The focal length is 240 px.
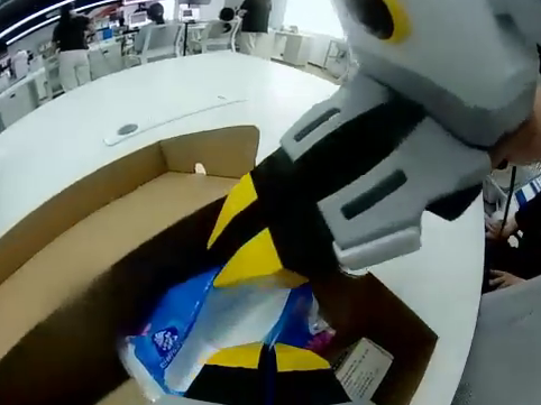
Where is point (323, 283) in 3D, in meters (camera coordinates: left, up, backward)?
(-0.034, -0.050, -0.140)

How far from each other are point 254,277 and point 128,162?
0.204 m

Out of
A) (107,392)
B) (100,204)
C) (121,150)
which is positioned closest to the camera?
(107,392)

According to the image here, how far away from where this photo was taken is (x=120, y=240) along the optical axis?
0.378 ft

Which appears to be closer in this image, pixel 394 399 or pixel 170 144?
pixel 394 399

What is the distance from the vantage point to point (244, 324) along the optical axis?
0.116 metres

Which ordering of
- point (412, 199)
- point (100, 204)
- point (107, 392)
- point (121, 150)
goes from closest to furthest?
point (412, 199)
point (107, 392)
point (100, 204)
point (121, 150)

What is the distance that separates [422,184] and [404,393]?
10.6 cm

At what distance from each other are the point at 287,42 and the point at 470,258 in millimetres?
4406

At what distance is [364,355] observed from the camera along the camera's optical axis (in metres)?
0.106

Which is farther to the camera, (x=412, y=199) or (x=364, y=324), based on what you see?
(x=364, y=324)

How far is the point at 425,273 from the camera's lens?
0.233 m

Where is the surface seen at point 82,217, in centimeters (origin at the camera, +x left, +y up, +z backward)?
(19.3, -0.8, -18.7)

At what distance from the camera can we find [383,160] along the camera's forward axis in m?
0.077

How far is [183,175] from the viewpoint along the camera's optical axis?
21.6cm

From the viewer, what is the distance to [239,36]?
8.657 ft

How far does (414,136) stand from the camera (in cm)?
7.2

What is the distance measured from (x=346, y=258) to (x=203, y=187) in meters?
0.117

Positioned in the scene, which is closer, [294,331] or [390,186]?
[390,186]

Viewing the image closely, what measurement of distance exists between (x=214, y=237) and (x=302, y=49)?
444.2cm

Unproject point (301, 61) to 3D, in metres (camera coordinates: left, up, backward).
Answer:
(-0.549, 2.590, -3.729)

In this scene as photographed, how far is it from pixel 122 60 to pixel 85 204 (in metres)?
2.837

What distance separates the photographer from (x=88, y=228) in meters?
0.157
